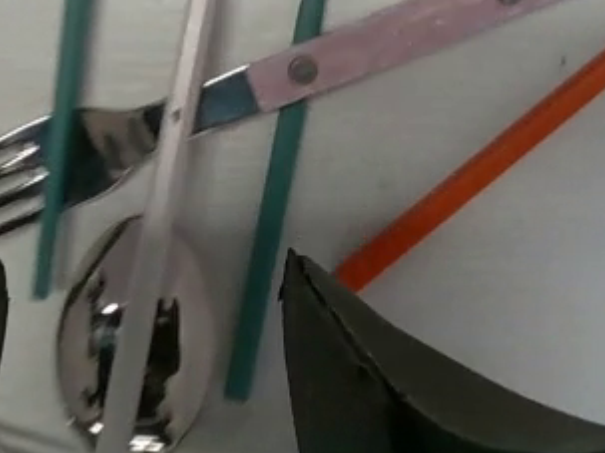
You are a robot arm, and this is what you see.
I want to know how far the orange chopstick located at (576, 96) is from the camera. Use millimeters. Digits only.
184
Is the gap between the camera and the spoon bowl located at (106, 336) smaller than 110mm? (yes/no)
No.
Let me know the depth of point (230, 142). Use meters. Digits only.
0.194
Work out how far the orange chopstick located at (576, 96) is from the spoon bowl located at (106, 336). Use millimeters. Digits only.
128
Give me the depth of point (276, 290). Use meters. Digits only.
0.205
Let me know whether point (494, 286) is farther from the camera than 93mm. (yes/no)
Yes.
